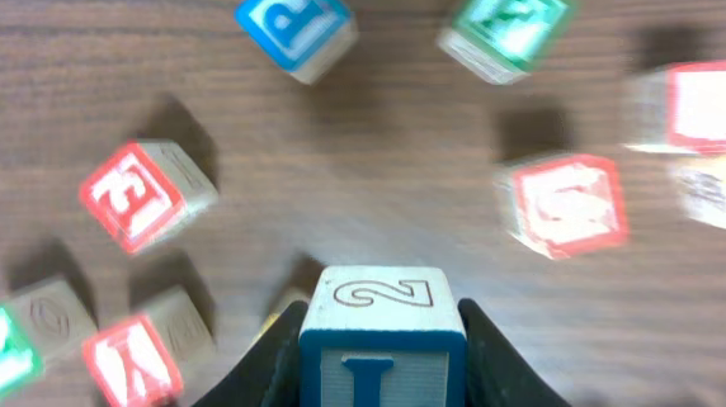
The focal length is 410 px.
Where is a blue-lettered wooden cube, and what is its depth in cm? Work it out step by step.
Position in the image: (383, 336)
Opposite edges: (300, 336), (465, 336)
Apparent size = 465 - 300 = 165 px
Physical size ≈ 2.9 cm
Distance = focal length × physical size / apparent size = 410 × 2.9 / 165 = 7.2 cm
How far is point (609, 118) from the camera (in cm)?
17.3
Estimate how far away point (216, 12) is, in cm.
17.3
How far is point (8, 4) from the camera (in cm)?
17.6
